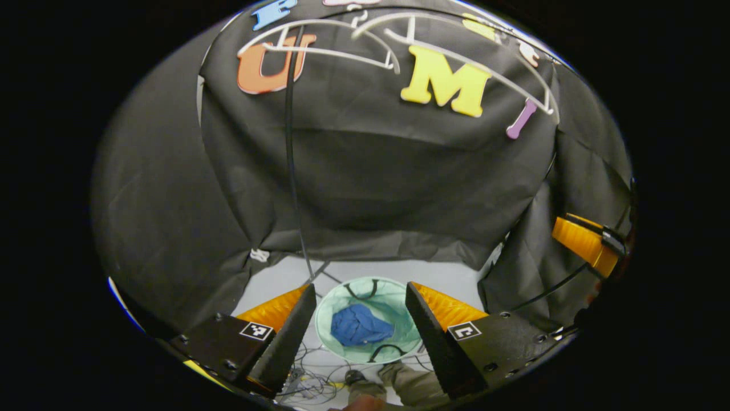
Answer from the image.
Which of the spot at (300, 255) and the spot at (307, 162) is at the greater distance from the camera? The spot at (300, 255)
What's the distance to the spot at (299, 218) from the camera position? About 623 millimetres
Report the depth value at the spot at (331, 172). About 677 millimetres
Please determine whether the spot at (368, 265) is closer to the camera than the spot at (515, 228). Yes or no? No
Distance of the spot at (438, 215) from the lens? About 820 millimetres
